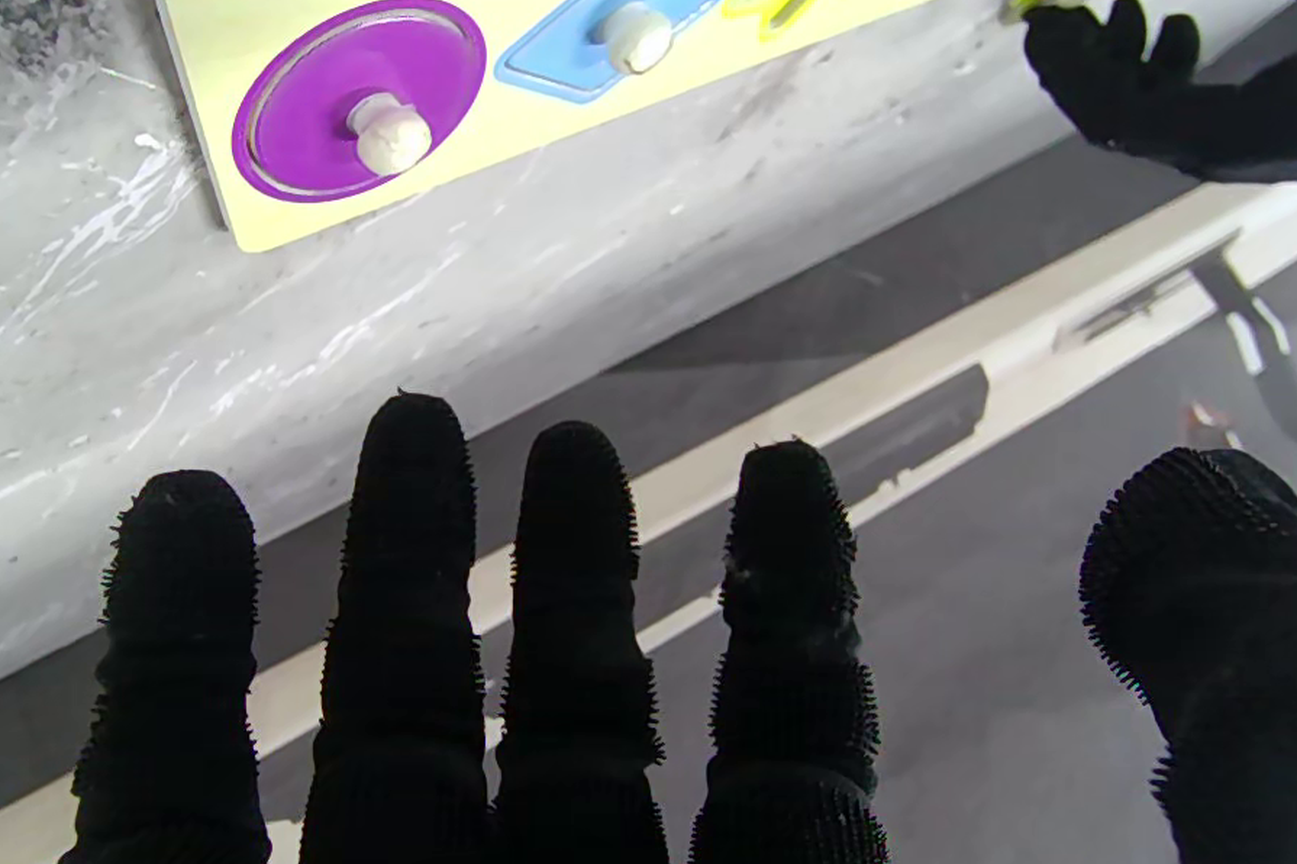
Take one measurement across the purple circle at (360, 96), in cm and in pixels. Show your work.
Actual size ≈ 4.9 cm
Edge pixels: (245, 179), (469, 19)
Size in the image = √((469 − 245)² + (179 − 19)²) = 275 px
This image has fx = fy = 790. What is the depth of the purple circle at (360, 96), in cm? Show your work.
Depth = focal length × actual size / size in the image = 790 × 4.9 / 275 = 14.1 cm
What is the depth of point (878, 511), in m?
0.567
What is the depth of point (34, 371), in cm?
17.2
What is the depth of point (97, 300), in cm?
16.1
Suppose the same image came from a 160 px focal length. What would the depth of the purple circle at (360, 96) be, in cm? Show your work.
Depth = focal length × actual size / size in the image = 160 × 4.9 / 275 = 2.9 cm
